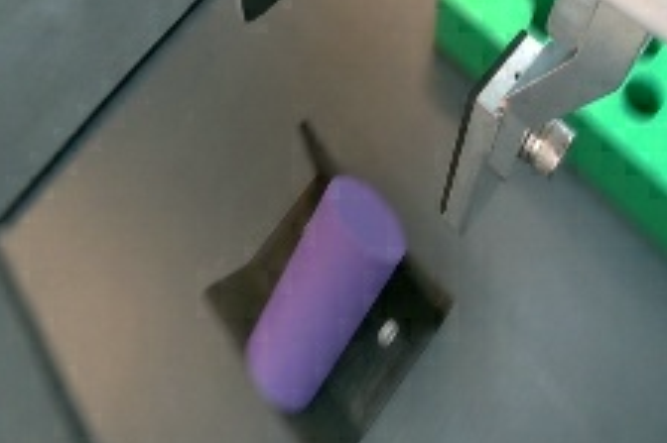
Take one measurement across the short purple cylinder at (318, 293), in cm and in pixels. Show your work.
Physical size ≈ 4.7 cm
Edges: (283, 275), (362, 317)
Apparent size = √((362 - 283)² + (317 - 275)²) = 89 px
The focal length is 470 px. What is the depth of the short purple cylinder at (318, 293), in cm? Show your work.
Depth = focal length · physical size / apparent size = 470 · 4.7 / 89 = 24.8 cm
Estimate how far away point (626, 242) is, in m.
0.311
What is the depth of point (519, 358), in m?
0.303
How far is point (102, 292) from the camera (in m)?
0.355
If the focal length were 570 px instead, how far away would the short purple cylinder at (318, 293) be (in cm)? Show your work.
Depth = focal length · physical size / apparent size = 570 · 4.7 / 89 = 30.1 cm
